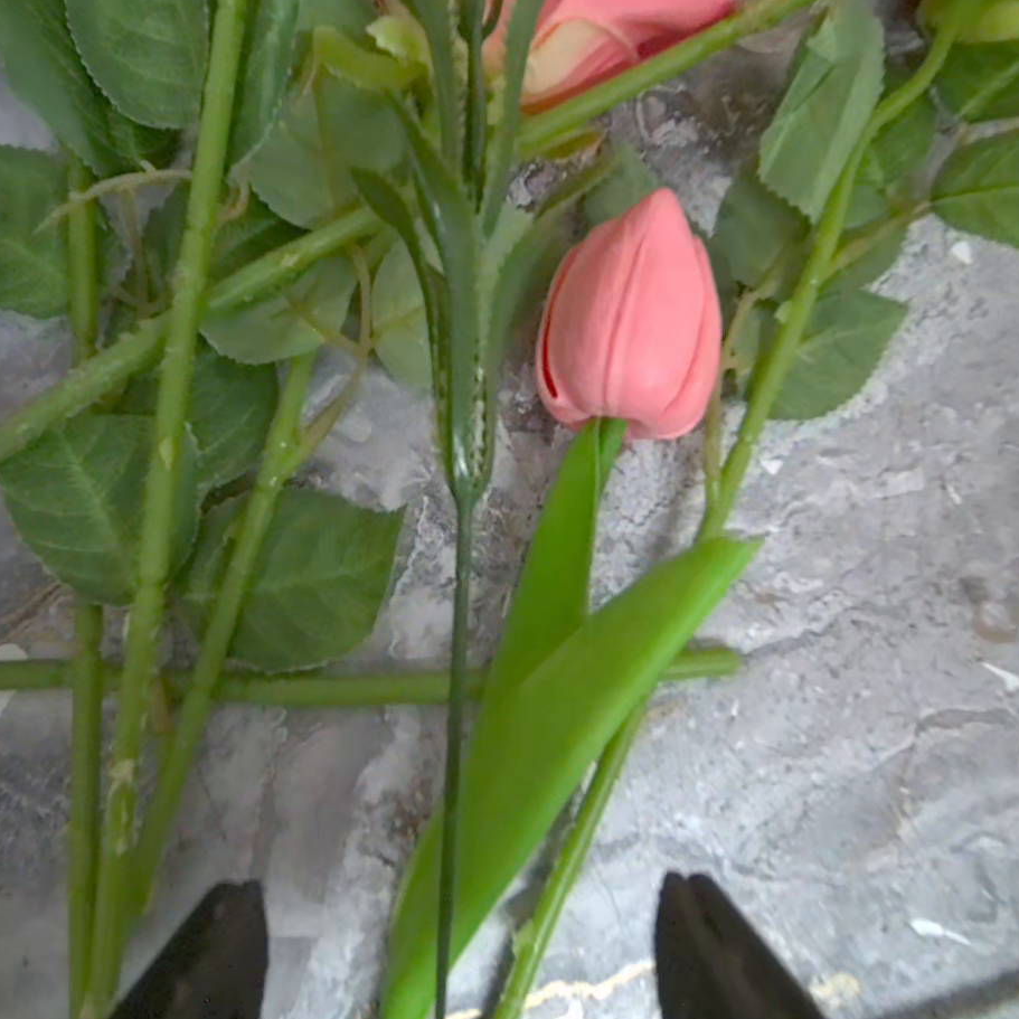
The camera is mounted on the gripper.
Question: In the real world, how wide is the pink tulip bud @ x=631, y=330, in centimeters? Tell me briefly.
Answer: The span of the pink tulip bud @ x=631, y=330 from edge to edge is 3.3 cm.

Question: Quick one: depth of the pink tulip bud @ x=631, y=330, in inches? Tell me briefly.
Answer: From the viewpoint of this photo, the pink tulip bud @ x=631, y=330 is 5.4 in away.

